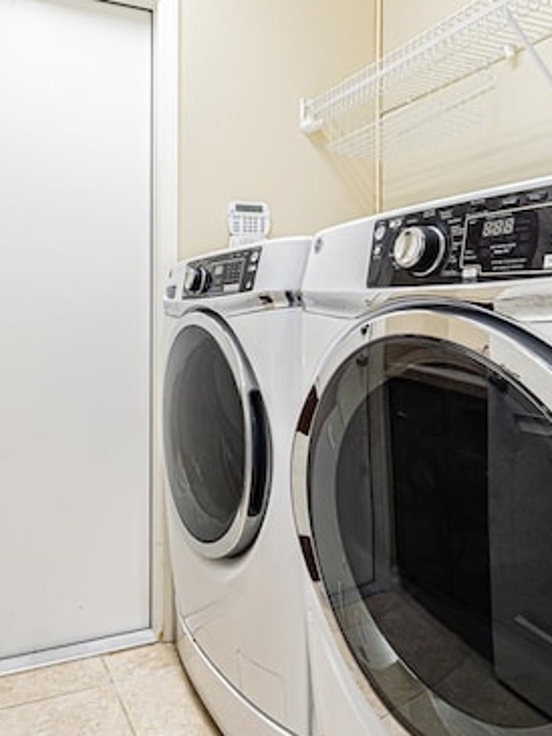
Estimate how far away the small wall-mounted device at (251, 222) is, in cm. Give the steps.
Endpoints: (249, 201), (249, 245)
Physical size ≈ 14.1 cm
Size in the image = 245 - 201 = 44 px
Focal length ≈ 600 px
Distance = focal length * physical size / size in the image = 600 * 14.1 / 44 = 192.3 cm
